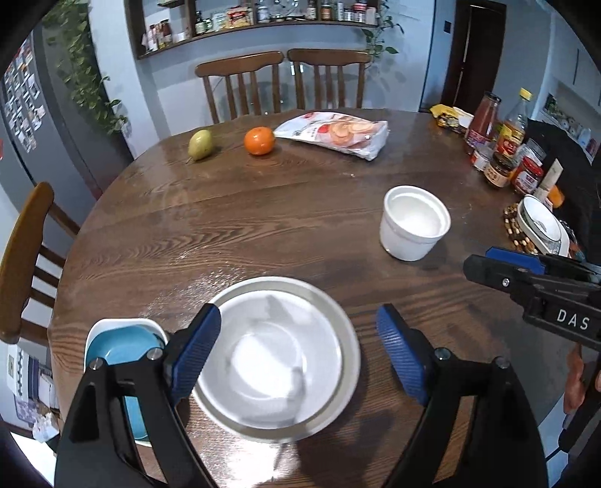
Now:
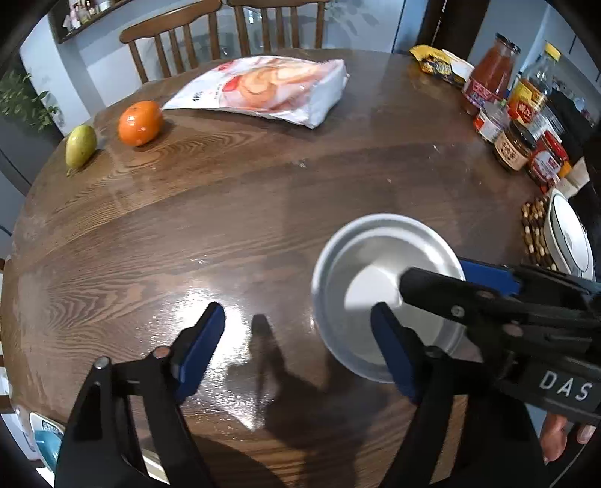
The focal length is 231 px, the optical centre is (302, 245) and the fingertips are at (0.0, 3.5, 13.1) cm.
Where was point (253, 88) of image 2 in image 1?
[338, 133]
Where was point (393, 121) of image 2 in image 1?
[418, 159]
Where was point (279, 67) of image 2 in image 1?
[351, 122]
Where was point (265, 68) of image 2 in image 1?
[343, 122]
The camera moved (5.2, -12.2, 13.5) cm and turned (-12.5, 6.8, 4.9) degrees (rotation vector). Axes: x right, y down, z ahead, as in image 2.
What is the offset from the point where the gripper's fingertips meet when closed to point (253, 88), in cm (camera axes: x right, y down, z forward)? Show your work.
Same point in image 1: (338, 133)
Lens distortion: too large to triangulate
Depth by eye ≈ 19.0 cm
Right of the camera ≈ -4.9 cm
Down from the camera ≈ -15.9 cm
Offset = (right, down, depth) − fingertips = (-4.9, -15.9, 19.0) − (0.0, 3.5, 13.1) = (-4.9, -19.4, 5.9) cm
Between the fingers? no
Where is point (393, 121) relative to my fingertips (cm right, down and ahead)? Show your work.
Same point in image 1: (418, 159)
Lens distortion: too large to triangulate
Depth by eye ≈ 24.4 cm
Right of the camera ≈ 11.5 cm
Down from the camera ≈ -15.8 cm
Offset = (right, down, depth) − fingertips = (11.5, -15.8, 24.4) − (0.0, 3.5, 13.1) = (11.5, -19.3, 11.3) cm
Between the fingers? no
